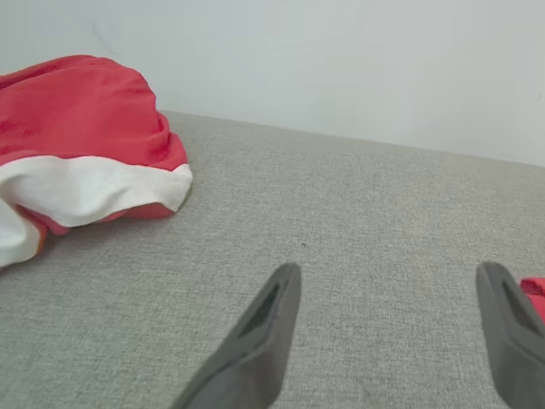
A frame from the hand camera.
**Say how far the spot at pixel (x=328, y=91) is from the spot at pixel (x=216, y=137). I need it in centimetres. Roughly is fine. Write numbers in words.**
Twenty-two centimetres

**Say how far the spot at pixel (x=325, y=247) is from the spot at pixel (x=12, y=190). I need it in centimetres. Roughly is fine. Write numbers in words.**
Fourteen centimetres

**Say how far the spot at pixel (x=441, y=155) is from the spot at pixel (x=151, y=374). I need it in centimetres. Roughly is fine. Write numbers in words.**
Twenty-nine centimetres

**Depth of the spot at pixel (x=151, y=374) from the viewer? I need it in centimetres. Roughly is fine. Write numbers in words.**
Seventeen centimetres

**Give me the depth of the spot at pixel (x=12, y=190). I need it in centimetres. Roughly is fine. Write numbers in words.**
Twenty centimetres

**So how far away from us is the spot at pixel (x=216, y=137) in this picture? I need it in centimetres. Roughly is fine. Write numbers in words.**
Thirty-seven centimetres

